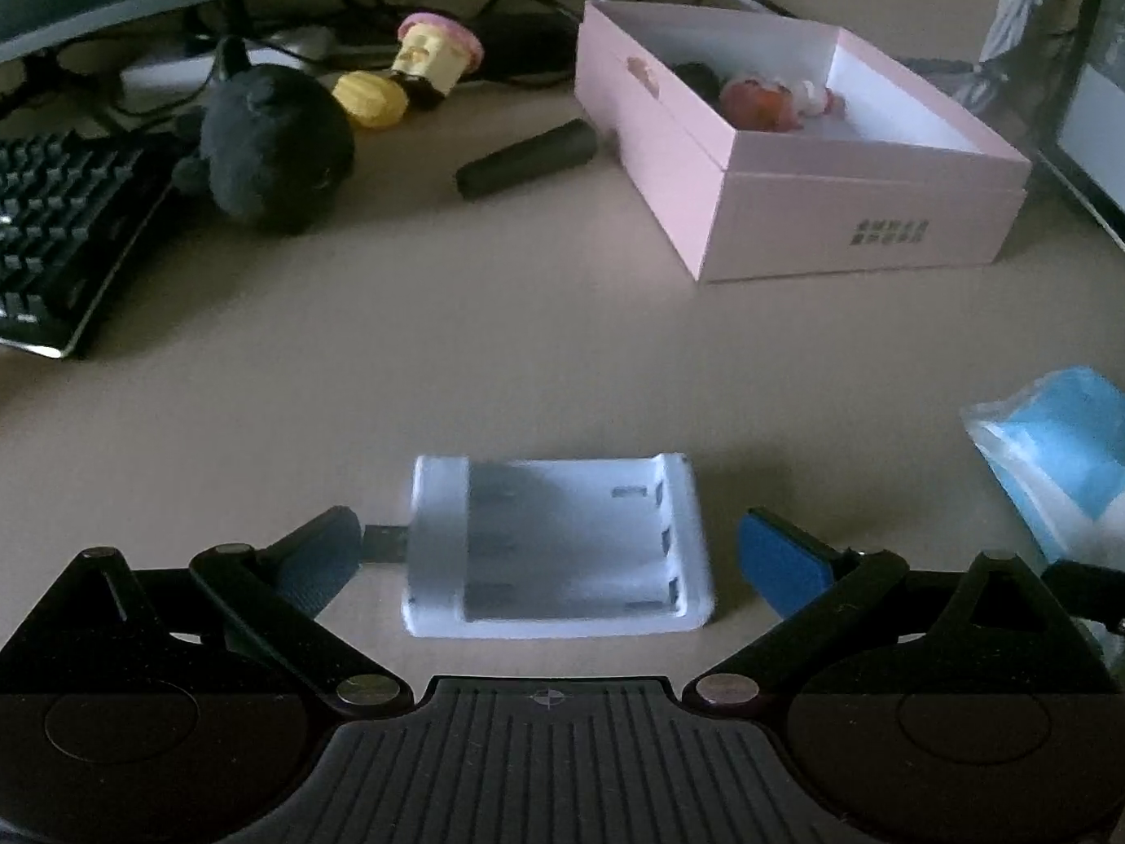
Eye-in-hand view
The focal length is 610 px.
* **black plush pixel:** (273, 150)
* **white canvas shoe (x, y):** Not in the image
